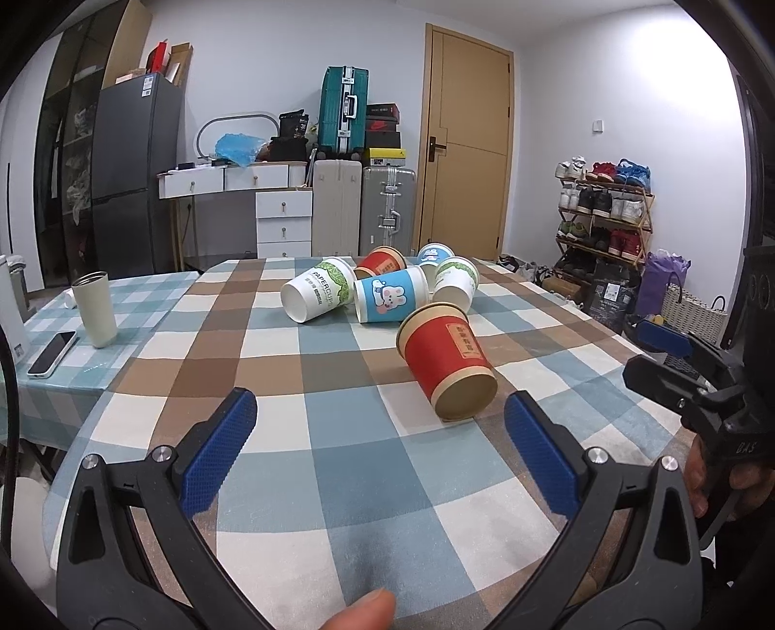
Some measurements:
The gripper's maximum opening is 2.4 cm. Is the red paper cup at (437,342) too wide to go between the fingers?

yes

Which is it for the white-green cup at (456,285) to reach the red paper cup at (437,342): farther from the camera, or closer to it?

closer

